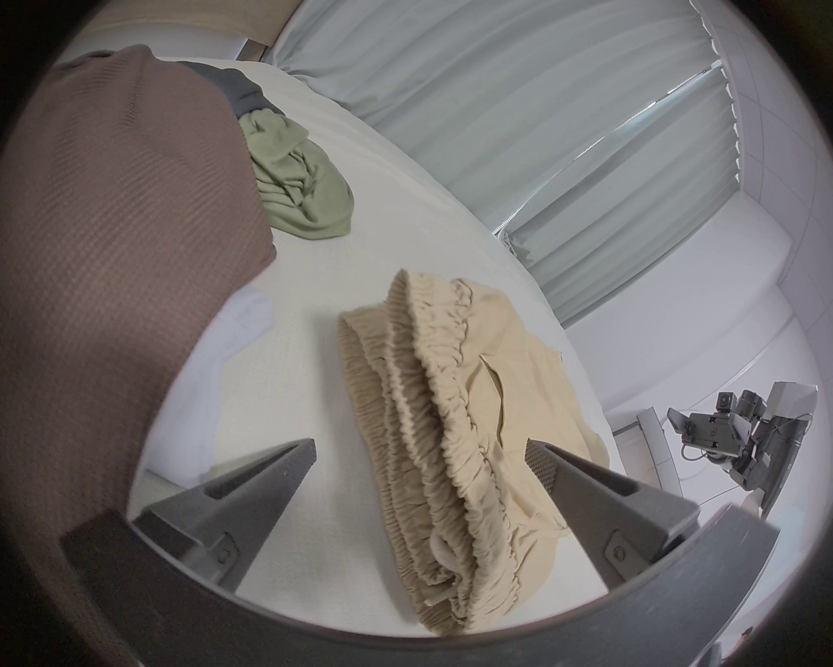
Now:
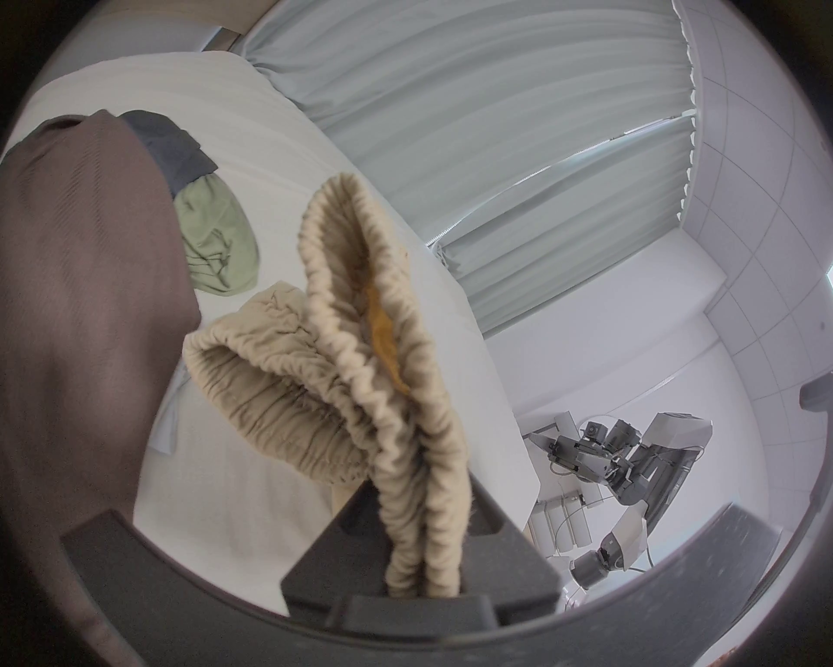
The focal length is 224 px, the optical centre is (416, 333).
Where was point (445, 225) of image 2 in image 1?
[510, 210]
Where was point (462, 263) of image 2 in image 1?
[531, 250]
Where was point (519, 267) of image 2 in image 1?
[591, 249]
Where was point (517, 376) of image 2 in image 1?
[597, 371]
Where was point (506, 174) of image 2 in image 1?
[565, 148]
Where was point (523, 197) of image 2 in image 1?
[587, 171]
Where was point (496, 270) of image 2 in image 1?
[567, 254]
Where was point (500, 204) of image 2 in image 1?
[563, 181]
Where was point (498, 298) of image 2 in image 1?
[571, 286]
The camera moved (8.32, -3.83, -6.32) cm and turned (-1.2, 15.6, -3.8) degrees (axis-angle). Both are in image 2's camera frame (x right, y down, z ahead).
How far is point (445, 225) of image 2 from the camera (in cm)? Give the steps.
Match in image 1: (510, 210)
Lens distortion: too large to triangulate
Depth ≈ 126.7 cm
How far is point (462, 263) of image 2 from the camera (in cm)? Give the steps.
Match in image 1: (531, 250)
Lens distortion: too large to triangulate
Depth ≈ 152.8 cm
